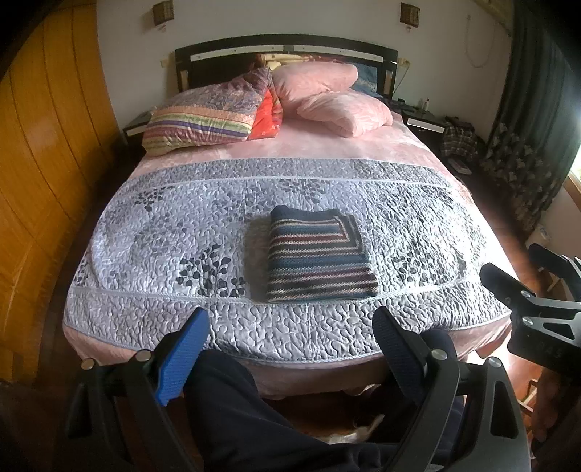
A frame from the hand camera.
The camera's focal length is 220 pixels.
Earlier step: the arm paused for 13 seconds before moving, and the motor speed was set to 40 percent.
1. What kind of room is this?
It is a bedroom.
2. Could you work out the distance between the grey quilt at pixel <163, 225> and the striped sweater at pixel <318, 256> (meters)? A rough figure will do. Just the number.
0.5
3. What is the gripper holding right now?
Nothing.
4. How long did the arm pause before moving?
The arm paused for 13 seconds.
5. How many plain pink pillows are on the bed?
There are two plain pink pillows on the bed.
